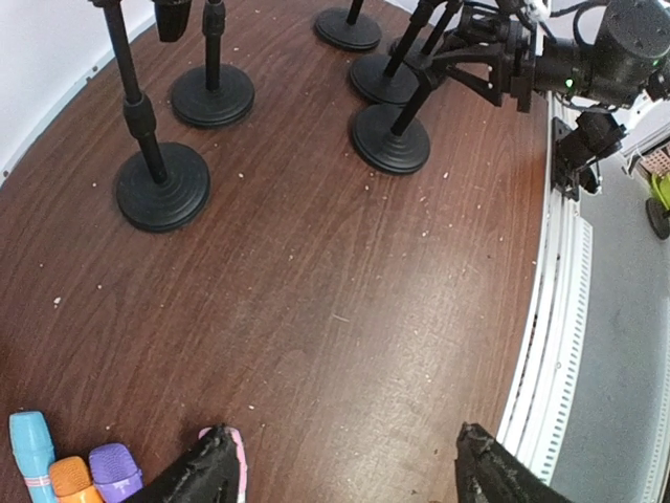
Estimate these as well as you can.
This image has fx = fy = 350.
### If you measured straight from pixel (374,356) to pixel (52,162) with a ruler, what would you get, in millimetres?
The actual distance between pixel (374,356) and pixel (52,162) is close to 455 millimetres.

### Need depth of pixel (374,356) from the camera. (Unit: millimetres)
The distance from the camera to pixel (374,356) is 366 millimetres.

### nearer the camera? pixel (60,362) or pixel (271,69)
Pixel (60,362) and pixel (271,69) differ in depth, and the closer of them is pixel (60,362).

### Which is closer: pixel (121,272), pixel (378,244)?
Measured from the camera, the closer of pixel (121,272) and pixel (378,244) is pixel (121,272).

